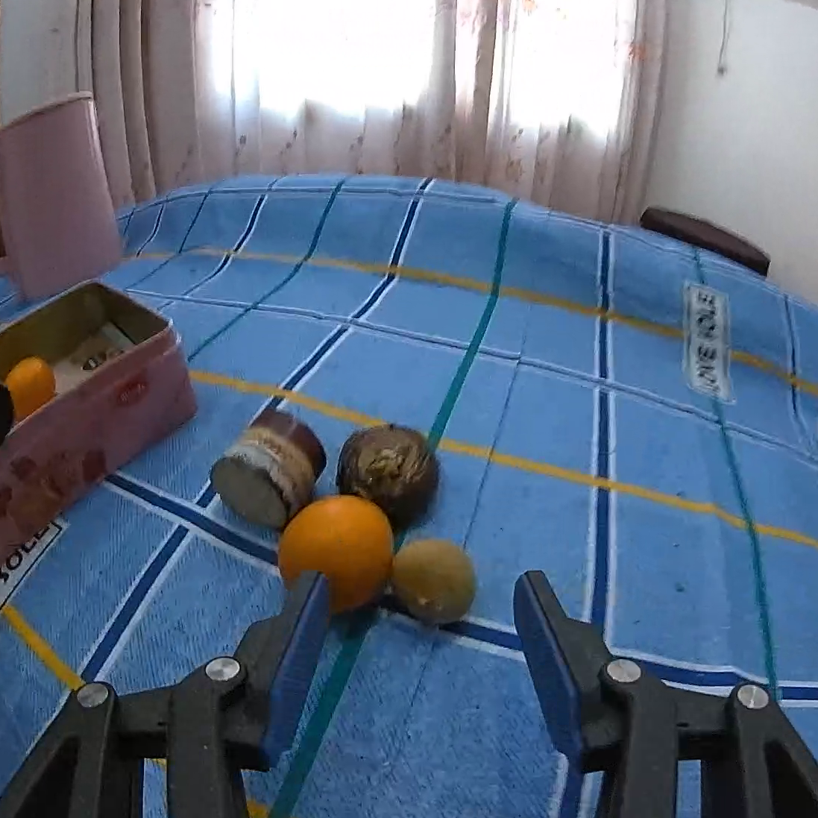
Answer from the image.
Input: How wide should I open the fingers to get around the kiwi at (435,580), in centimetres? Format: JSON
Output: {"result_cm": 2.6}
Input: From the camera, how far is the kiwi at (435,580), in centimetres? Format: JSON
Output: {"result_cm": 13.0}
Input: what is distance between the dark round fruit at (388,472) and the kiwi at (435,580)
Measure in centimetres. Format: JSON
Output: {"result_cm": 4.5}
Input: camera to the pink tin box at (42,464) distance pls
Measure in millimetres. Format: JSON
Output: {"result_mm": 144}
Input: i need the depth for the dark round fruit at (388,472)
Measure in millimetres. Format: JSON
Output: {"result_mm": 160}
